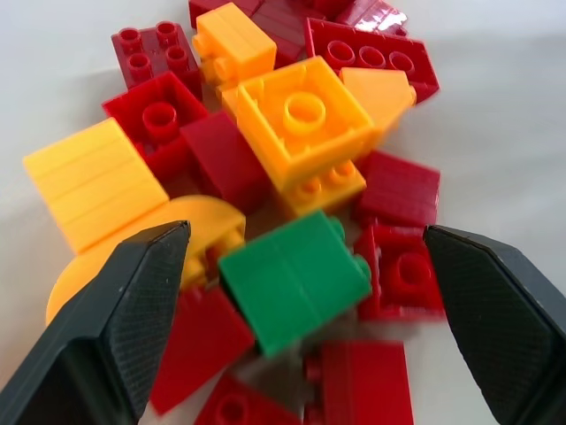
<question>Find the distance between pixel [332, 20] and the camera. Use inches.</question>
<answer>7.0 inches, roughly.</answer>
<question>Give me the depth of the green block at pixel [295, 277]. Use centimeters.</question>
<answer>10.6 centimeters from the camera.</answer>
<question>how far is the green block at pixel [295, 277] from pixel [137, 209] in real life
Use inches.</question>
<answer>That's roughly 2.2 inches.</answer>
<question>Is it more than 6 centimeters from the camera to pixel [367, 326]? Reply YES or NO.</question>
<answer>YES</answer>
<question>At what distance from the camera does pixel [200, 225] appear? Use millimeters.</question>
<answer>Looks like 111 millimeters.</answer>
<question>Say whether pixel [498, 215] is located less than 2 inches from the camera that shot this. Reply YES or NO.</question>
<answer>NO</answer>
